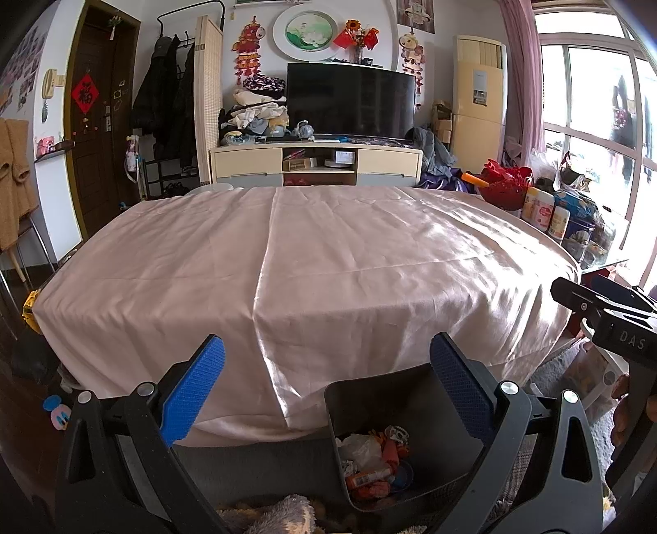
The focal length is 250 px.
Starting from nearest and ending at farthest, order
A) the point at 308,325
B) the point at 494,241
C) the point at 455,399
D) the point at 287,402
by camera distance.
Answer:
the point at 455,399 < the point at 308,325 < the point at 287,402 < the point at 494,241

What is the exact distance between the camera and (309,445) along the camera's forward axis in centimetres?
39.3

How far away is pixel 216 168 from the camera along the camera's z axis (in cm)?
148.8

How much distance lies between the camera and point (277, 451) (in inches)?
14.85

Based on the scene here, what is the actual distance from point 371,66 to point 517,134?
4.604 ft

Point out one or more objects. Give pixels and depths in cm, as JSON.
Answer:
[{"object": "table", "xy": [329, 255], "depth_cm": 33.5}, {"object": "dark bin", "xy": [407, 415], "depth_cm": 41.2}]

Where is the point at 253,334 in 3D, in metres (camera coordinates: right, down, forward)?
(-0.074, 0.070, 0.235)

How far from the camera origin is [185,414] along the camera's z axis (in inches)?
2.57

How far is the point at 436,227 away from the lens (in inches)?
17.49

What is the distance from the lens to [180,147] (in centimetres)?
158.1

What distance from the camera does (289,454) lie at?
376 mm

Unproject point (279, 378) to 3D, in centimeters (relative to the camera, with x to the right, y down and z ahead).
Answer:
(-5.8, 13.6, 27.5)

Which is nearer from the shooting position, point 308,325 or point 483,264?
point 308,325

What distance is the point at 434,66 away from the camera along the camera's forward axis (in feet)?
5.520

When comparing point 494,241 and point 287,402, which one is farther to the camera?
point 494,241

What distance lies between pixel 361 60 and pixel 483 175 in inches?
69.39

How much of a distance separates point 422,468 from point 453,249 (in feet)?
1.316

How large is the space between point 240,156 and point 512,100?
7.548 feet
